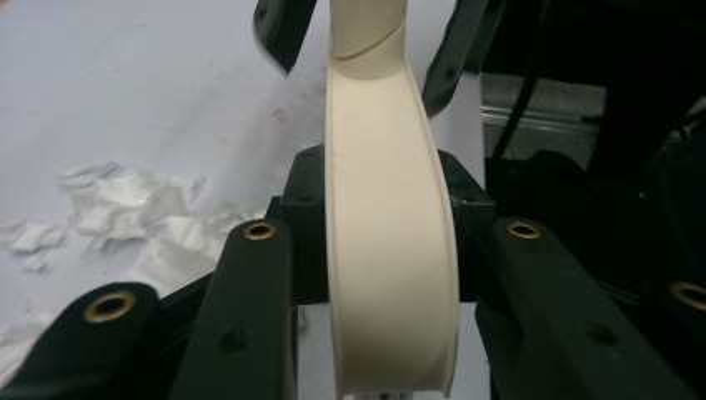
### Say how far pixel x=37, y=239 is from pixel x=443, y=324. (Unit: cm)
25.3 cm.

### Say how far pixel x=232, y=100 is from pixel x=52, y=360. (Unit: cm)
26.6 cm.

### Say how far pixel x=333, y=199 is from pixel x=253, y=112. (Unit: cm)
22.7 cm.

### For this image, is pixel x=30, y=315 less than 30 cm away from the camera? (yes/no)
Yes.

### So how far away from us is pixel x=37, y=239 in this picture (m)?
0.216 m.

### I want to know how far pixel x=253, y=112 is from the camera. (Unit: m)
0.281 m.

